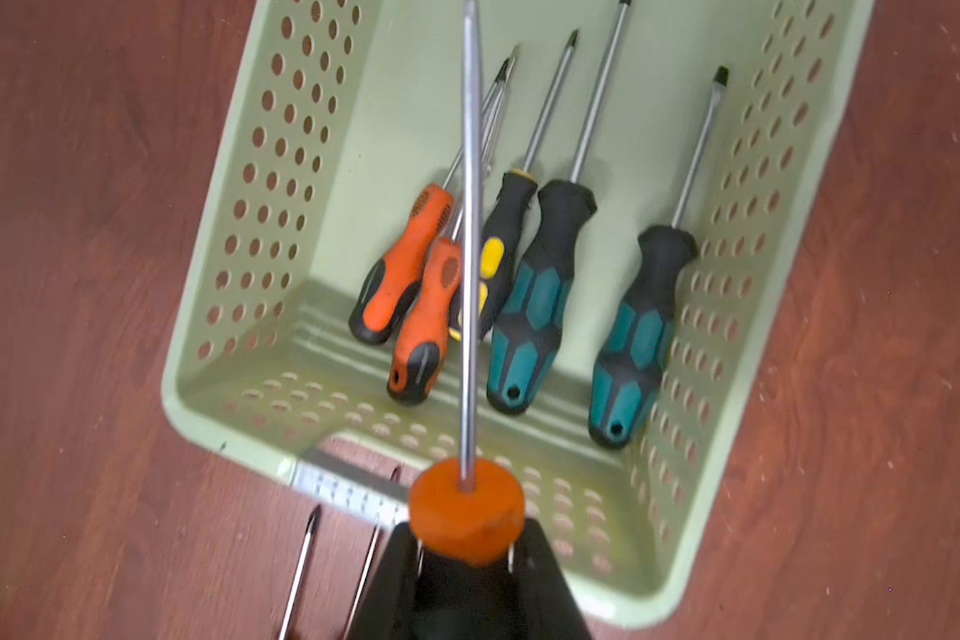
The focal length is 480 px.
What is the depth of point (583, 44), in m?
0.249
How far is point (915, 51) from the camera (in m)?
0.228
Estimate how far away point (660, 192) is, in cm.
24.3
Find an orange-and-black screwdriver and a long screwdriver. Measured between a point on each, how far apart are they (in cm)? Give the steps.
Orange-and-black screwdriver: pixel (390, 285), depth ≈ 24.1 cm
Long screwdriver: pixel (628, 371), depth ≈ 21.6 cm
Difference in the image plane ≈ 11.7 cm
Depth difference = 24.1 - 21.6 = 2.5 cm
Total distance = sqrt(difference in the image plane^2 + depth difference^2) = sqrt(11.7^2 + 2.5^2) = 12.0 cm
